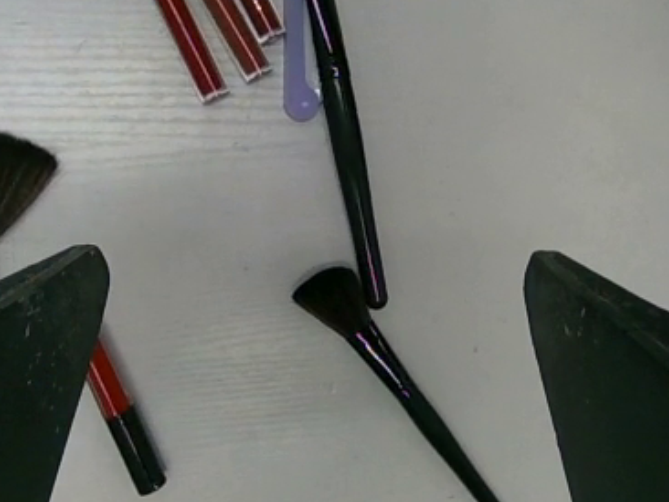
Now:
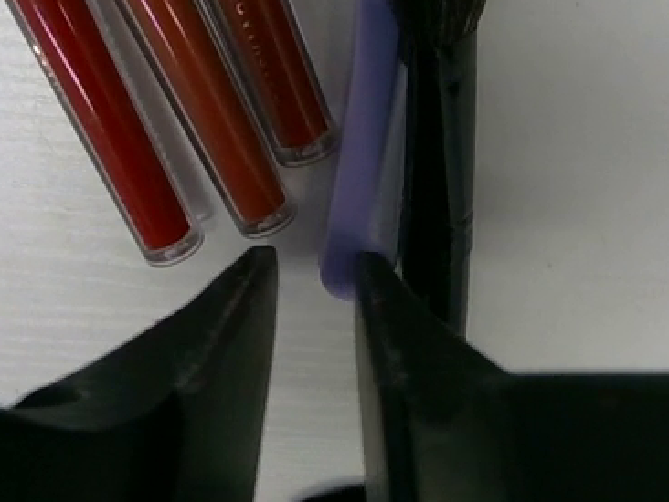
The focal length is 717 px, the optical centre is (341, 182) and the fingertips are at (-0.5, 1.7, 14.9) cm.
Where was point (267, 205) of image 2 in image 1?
[256, 65]
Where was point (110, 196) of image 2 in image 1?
[186, 69]
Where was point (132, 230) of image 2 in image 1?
[195, 90]
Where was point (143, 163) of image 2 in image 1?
[201, 53]
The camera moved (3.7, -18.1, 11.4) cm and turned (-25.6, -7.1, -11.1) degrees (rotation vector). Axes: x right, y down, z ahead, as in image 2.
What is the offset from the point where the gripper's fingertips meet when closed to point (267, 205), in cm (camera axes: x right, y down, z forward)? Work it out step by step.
Same point in image 1: (256, 65)
Lens distortion: small
Corrected for the turn = (256, 65) rotated by (25.6, 7.1, 11.1) degrees = (403, -323)
Disparity in y = -323 - 205 = -528 px
Pixels from centre = -323 - 182 = -505 px
Depth = (focal length * move down - pixels from centre * move ahead) / disparity = (717 * (-18.1) - (-505) * 11.4) / (-528) = (-12977.7 - (-5757)) / (-528) = -7220.7 / (-528) = 13.7 cm
Right of the camera = (x - centre x) * depth / focal length = (267 - 341) * 13.7 / 717 = -1.4 cm
Down from the camera = (y - centre y) * depth / focal length = (205 - 182) * 13.7 / 717 = 0.4 cm
Offset = (right, down, depth) - fingertips = (-1.4, 0.4, 13.7) - (-0.5, 1.7, 14.9) = (-0.9, -1.3, -1.2) cm
Is that point where the fingertips would close? maybe
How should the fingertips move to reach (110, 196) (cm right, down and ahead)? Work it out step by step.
Same point in image 1: (186, 69)
Lens distortion: small
Corrected for the turn = (186, 69) rotated by (25.6, 7.1, 11.1) degrees = (320, -330)
Disparity in y = -330 - 196 = -526 px
Pixels from centre = -330 - 182 = -512 px
Depth = (focal length * move down - pixels from centre * move ahead) / disparity = (717 * (-18.1) - (-512) * 11.4) / (-526) = (-12977.7 - (-5836.8)) / (-526) = -7140.9 / (-526) = 13.6 cm
Right of the camera = (x - centre x) * depth / focal length = (110 - 341) * 13.6 / 717 = -4.4 cm
Down from the camera = (y - centre y) * depth / focal length = (196 - 182) * 13.6 / 717 = 0.3 cm
Offset = (right, down, depth) - fingertips = (-4.4, 0.3, 13.6) - (-0.5, 1.7, 14.9) = (-3.9, -1.4, -1.3) cm
Is that point where the fingertips would close? no
